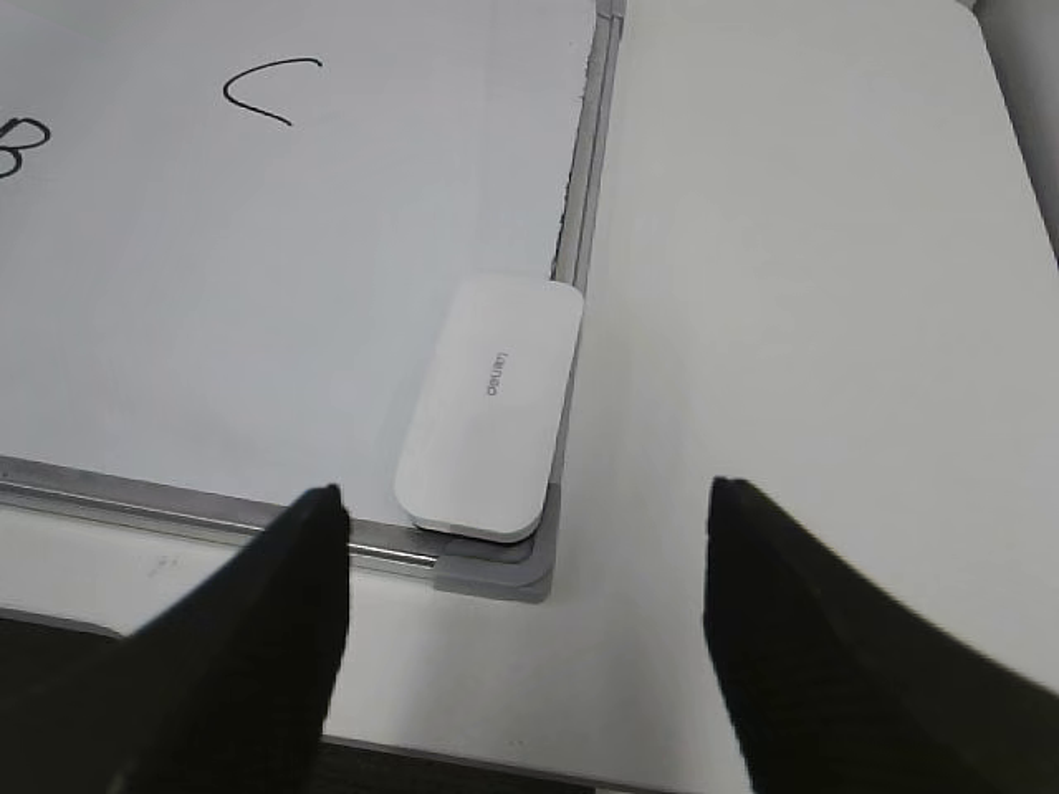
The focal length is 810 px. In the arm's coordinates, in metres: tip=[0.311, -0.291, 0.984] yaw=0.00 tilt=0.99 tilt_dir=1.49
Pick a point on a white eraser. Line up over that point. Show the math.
White eraser: pixel (492, 406)
Spot straight below the gripper: (447, 742)
Gap right in the picture ≈ 0.012 m
Gap up in the picture ≈ 0.125 m
Picture right, in the arm's axes = (cos(yaw), sin(yaw)) = (cos(0.00), sin(0.00)) = (1.000, 0.000)
Picture up, in the arm's axes = (-sin(yaw), cos(yaw)) = (0.000, 1.000)
Move = gap right · picture right + gap up · picture up = 0.012 · (1.000, 0.000) + 0.125 · (0.000, 1.000) = (0.012, 0.125) m
Goal = tip + move = (0.311, -0.291) + (0.012, 0.125) = (0.323, -0.166) m
Distance to move = √(0.012² + 0.125²) = 0.126 m
Already lined up (within 0.02 m)? 0.126 ≥ 0.02, so no
